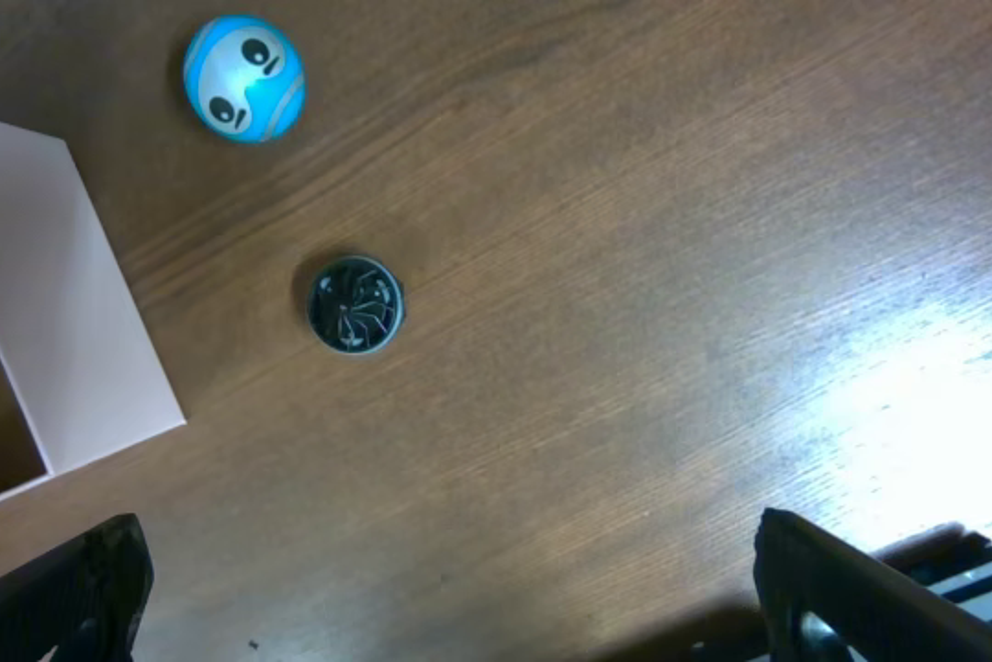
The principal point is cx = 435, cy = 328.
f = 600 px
In the camera frame (x right, y down, z forward), what are the coordinates of the blue ball if the origin is placed at the point where the gripper's fingertips meet? Use centimetres. (-9.0, -16.0, 18.5)
Assuming camera axes x right, y down, z forward, what's the position vector of the black disc with respect to the gripper fingertips, in centimetres? (-4.1, -5.0, 22.1)
